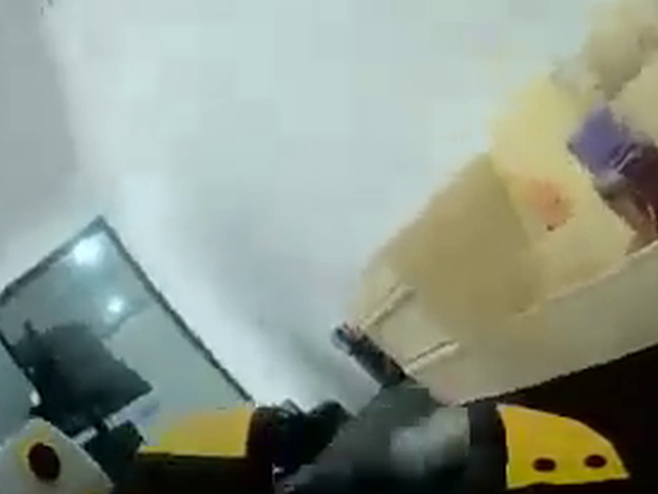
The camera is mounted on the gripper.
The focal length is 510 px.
[request] Depth to the spot at pixel (27, 189), please. Answer in a sentence.
[reply] The depth of the spot at pixel (27, 189) is 2.21 m.
[request] Distance of the spot at pixel (112, 324) relative to the spot at pixel (206, 324)? Answer in a sentence.
[reply] Measured in 3D, the distance from the spot at pixel (206, 324) to the spot at pixel (112, 324) is 0.69 m.
[request] what is distance of the spot at pixel (124, 377) to the camera
Answer in a sentence.
[reply] The spot at pixel (124, 377) lies at roughly 1.44 m from the camera.
[request] The spot at pixel (326, 237) or the spot at pixel (232, 377): which one is nearer the camera? Answer in a sentence.
[reply] Comparing the spot at pixel (326, 237) with the spot at pixel (232, 377), the nearer to the camera is the spot at pixel (326, 237).
